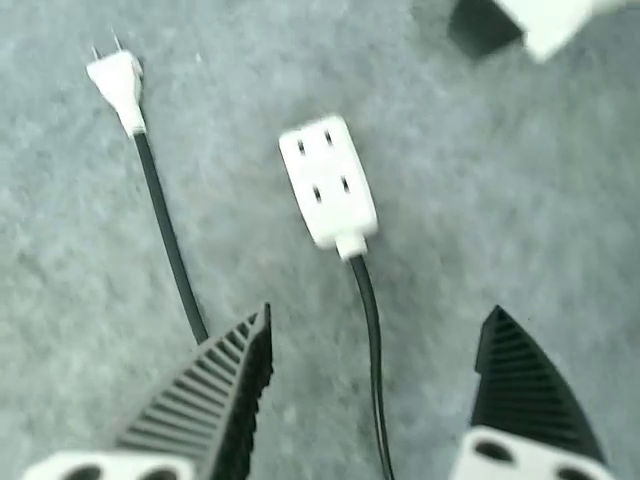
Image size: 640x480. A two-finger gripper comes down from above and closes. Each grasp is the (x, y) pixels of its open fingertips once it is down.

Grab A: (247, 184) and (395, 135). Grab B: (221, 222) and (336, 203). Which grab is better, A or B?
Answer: A

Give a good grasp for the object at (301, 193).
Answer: [[271, 248], [416, 212]]

